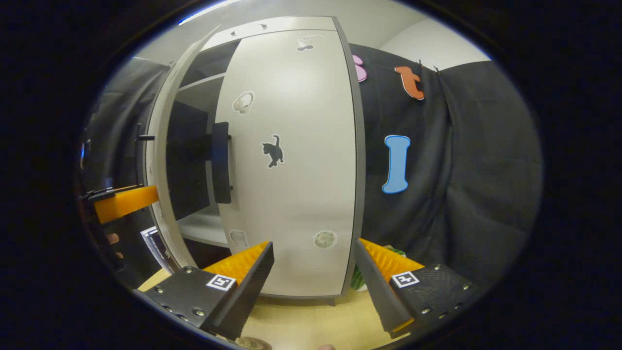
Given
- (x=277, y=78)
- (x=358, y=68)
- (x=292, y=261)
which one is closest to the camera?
(x=277, y=78)

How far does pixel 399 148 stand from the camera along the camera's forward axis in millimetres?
648

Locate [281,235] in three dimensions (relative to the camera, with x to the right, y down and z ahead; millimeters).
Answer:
(-56, 120, 272)

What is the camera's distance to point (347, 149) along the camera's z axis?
0.251m

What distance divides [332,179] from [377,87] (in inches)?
26.36

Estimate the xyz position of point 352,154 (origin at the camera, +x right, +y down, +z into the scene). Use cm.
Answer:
(6.9, -4.6, 25.3)

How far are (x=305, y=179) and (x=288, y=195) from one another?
42mm

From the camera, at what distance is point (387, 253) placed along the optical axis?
0.107 meters

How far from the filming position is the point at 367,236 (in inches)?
28.97

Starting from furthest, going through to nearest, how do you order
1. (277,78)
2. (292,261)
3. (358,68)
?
1. (358,68)
2. (292,261)
3. (277,78)

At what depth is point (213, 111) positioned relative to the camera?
0.507 metres

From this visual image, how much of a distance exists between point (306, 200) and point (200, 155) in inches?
20.96

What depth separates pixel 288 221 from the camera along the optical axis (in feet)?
0.880

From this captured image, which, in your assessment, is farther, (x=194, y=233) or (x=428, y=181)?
(x=428, y=181)

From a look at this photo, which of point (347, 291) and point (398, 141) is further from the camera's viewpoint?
point (398, 141)

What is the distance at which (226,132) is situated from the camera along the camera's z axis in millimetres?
208

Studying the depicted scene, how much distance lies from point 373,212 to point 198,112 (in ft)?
3.085

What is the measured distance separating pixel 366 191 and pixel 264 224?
538 millimetres

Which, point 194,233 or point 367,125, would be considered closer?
point 194,233

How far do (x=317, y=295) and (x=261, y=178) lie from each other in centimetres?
37.6

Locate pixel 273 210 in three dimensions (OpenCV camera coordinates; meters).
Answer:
(-0.067, 0.063, 0.265)

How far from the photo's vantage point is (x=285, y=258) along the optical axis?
28.2 cm

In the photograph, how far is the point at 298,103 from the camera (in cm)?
23.9
